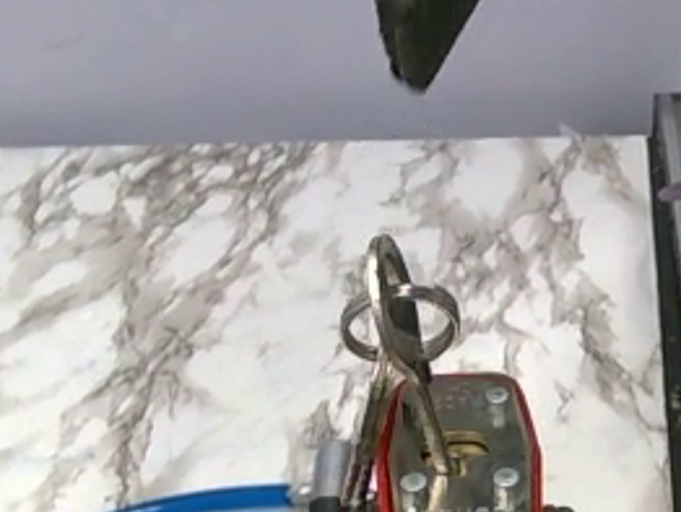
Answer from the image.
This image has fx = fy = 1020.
Out of the point at (541, 419) and the point at (378, 453), which one is the farther away?
a. the point at (541, 419)
b. the point at (378, 453)

a

Where along the depth axis is the point at (674, 157), counting from the camera?
a. 149 cm
b. 77 cm
c. 40 cm

b

Checking: how far is the point at (679, 383) from my camera right now?
a. 125 cm
b. 59 cm
c. 28 cm
d. 13 cm

b

Of the two, the point at (554, 302) and the point at (188, 11), which is closest to the camera?
a. the point at (554, 302)
b. the point at (188, 11)

a

Report the point-to-point distance between the point at (679, 383) and the point at (554, 302).
a. 24 cm
b. 11 cm
c. 16 cm
d. 7 cm

b

how far away is the point at (321, 279) from the camera in this shot
a. 73 cm
b. 35 cm
c. 16 cm

a

